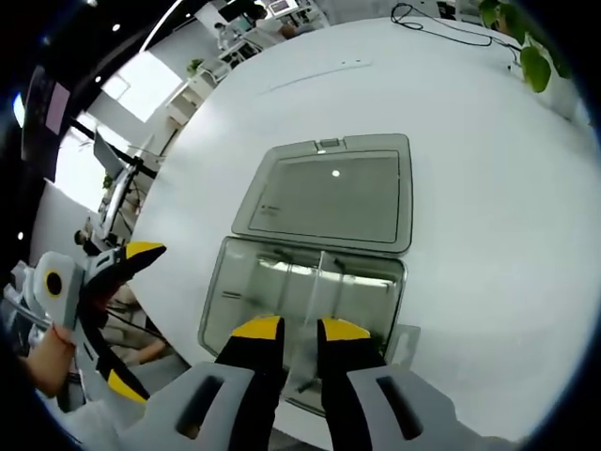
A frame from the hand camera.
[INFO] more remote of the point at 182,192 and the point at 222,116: the point at 222,116
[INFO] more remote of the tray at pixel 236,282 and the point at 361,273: the tray at pixel 236,282
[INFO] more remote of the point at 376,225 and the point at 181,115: the point at 181,115
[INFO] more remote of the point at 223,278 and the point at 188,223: the point at 188,223
